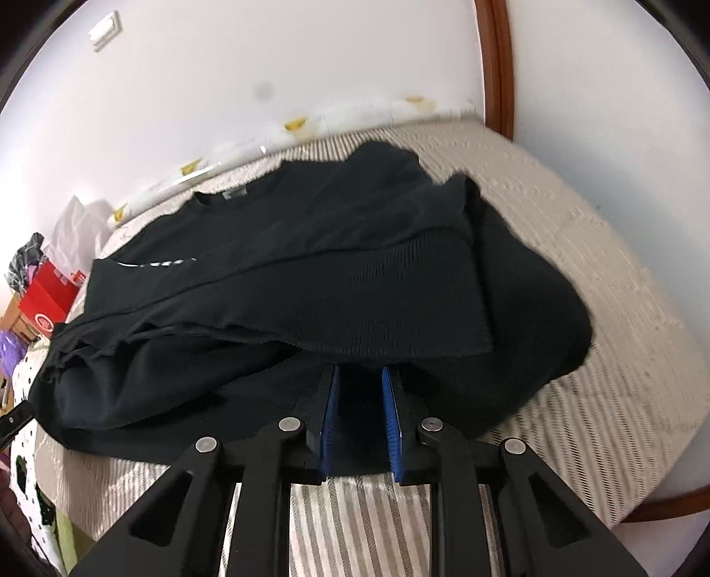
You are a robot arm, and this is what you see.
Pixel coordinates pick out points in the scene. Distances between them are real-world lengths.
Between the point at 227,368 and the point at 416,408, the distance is 9.9 cm.
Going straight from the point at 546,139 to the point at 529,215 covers 32.8 cm.
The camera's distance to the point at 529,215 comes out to 24.4 cm.
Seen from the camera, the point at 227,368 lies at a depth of 13.0 cm.
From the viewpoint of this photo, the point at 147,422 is 13.6 cm away.
